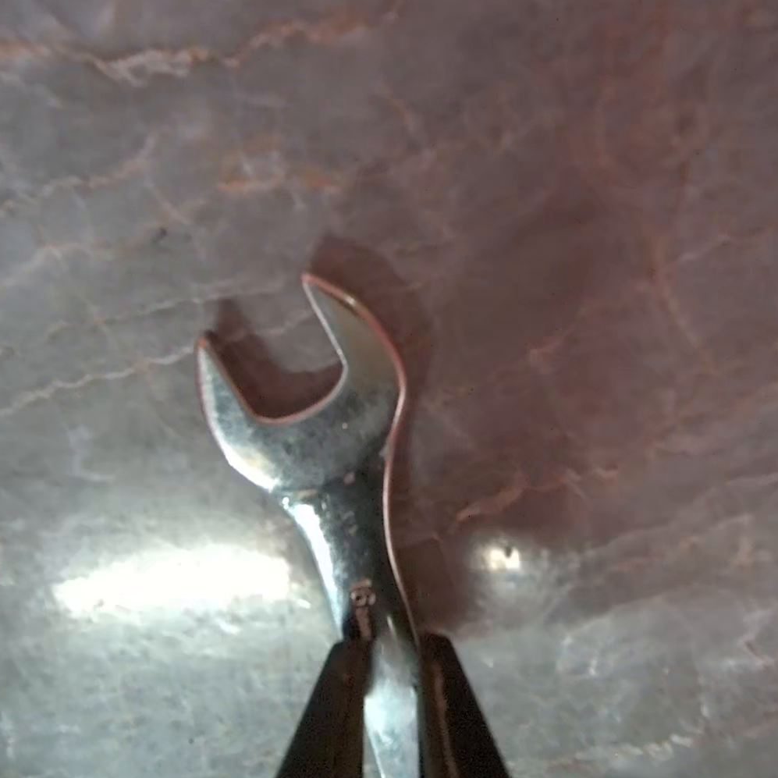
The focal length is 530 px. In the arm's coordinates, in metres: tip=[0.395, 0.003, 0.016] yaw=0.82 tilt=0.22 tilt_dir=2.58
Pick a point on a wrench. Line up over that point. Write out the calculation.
Wrench: pixel (317, 456)
Where the gripper would land: (388, 654)
Offset right in the image ~ -0.013 m
Offset up in the image ~ 0.037 m
Image right, in the arm's axes = (cos(yaw), sin(yaw)) = (cos(0.82), sin(0.82)) = (0.682, 0.731)
Image up, in the arm's axes = (-sin(yaw), cos(yaw)) = (-0.731, 0.682)
Move = offset right * image right + offset up * image up = -0.013 * (0.682, 0.731) + 0.037 * (-0.731, 0.682) = (-0.036, 0.016) m
Goal = tip + move = (0.395, 0.003) + (-0.036, 0.016) = (0.359, 0.019) m
Length of the move = sqrt((-0.036)**2 + 0.016**2) = 0.039 m
Lined up before the move (within 0.02 m)? 0.039 >= 0.02, so no
